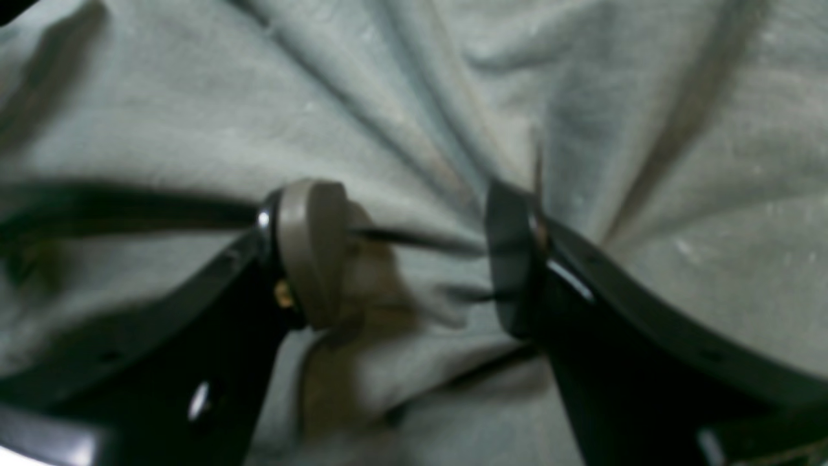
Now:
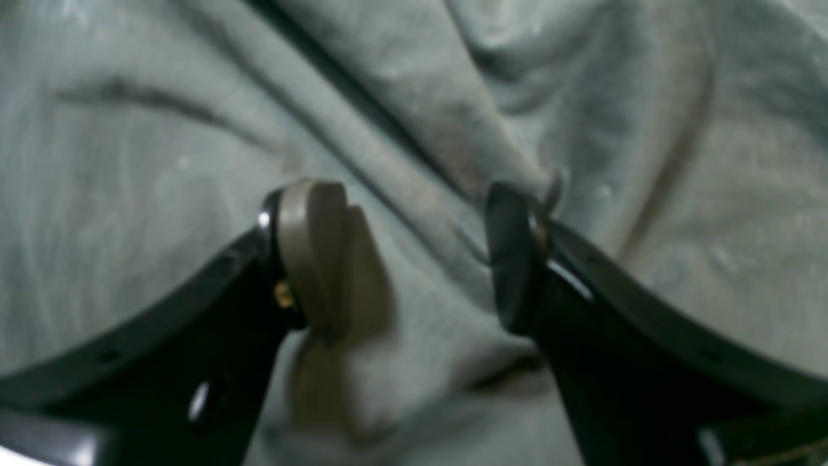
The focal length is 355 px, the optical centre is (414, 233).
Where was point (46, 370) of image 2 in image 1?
on the gripper
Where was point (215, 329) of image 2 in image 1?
on the gripper
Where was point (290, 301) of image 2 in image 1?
on the gripper
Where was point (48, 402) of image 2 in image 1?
on the gripper
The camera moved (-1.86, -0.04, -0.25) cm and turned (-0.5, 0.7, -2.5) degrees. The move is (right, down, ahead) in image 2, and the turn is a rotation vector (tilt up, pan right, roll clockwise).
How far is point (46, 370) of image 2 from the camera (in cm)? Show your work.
Match in image 1: it moves with the camera, so can't triangulate
Depth by eye ≈ 5.0 cm
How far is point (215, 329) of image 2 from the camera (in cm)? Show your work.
Match in image 1: it moves with the camera, so can't triangulate
Depth by eye ≈ 6.8 cm
